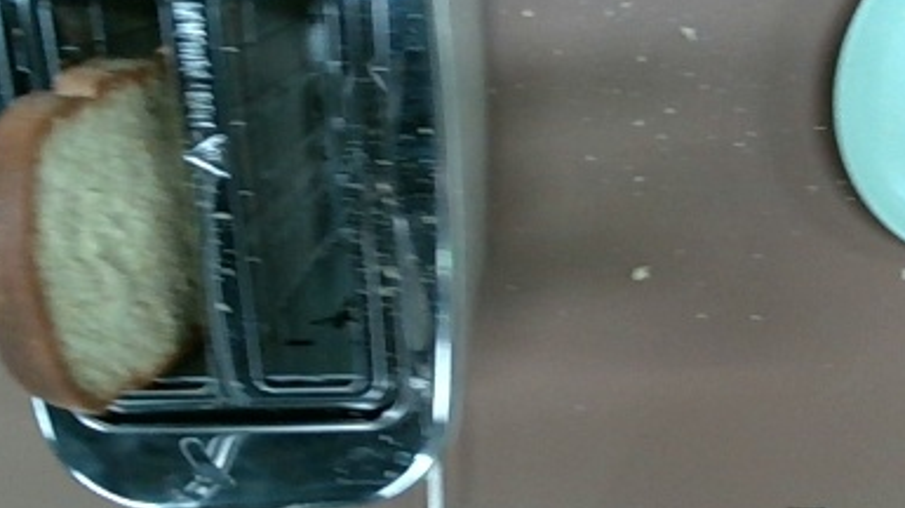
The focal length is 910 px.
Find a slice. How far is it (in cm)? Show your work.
Pixel: (85, 186)
Edges: (74, 69), (100, 409)
Size in the image = √((100 − 74)² + (409 − 69)²) = 341 px
True size ≈ 10.6 cm
Distance from the camera = focal length × true size / size in the image = 910 × 10.6 / 341 = 28.3 cm
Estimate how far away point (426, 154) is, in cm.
29.7
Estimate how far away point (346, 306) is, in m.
0.315
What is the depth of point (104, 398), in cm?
28.5
